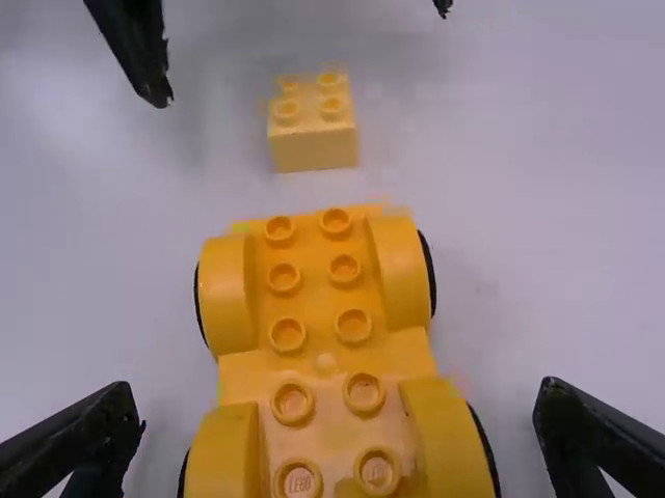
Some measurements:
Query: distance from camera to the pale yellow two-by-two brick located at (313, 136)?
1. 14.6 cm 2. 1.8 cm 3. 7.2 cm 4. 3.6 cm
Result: 1. 14.6 cm
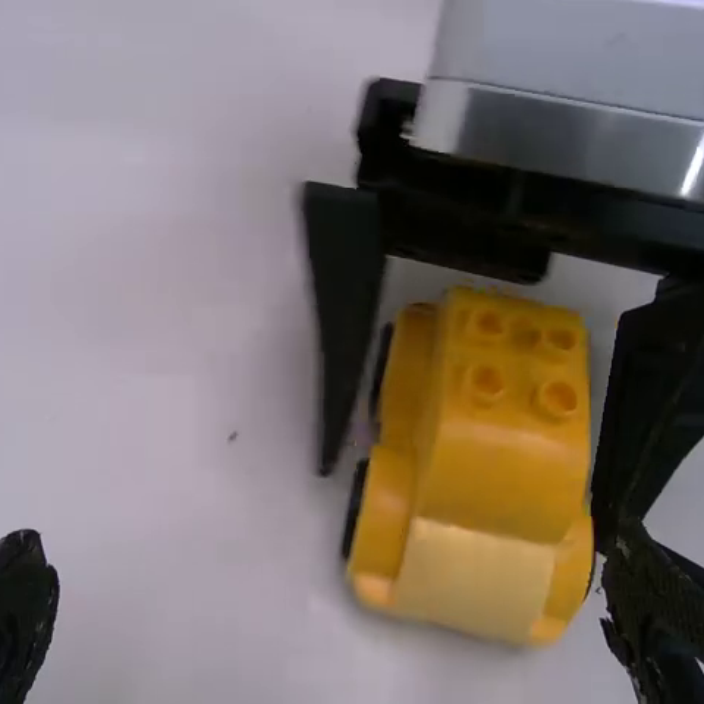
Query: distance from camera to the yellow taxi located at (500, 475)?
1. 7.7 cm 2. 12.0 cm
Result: 2. 12.0 cm
